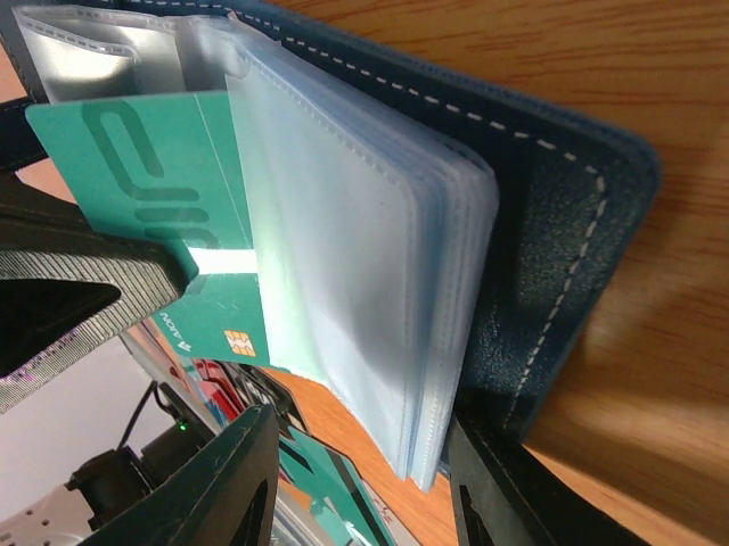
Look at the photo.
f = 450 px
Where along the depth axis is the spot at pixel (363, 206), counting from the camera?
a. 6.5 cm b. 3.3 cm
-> a
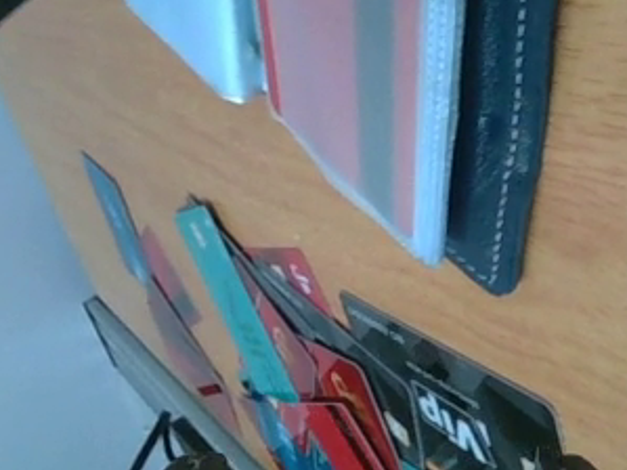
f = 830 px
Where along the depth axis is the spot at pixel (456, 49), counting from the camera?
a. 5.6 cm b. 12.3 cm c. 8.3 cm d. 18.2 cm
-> b
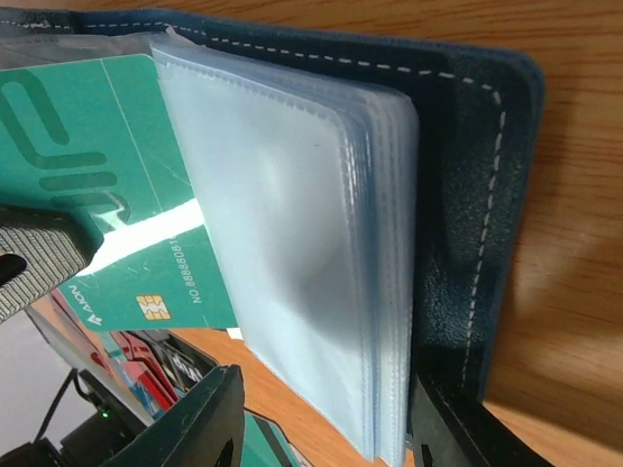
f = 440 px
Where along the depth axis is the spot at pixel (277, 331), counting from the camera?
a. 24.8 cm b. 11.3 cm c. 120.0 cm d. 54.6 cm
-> b
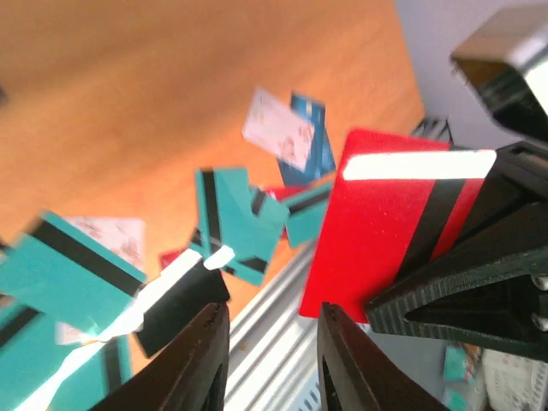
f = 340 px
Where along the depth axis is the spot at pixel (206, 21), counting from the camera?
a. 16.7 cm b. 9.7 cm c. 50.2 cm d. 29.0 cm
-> d
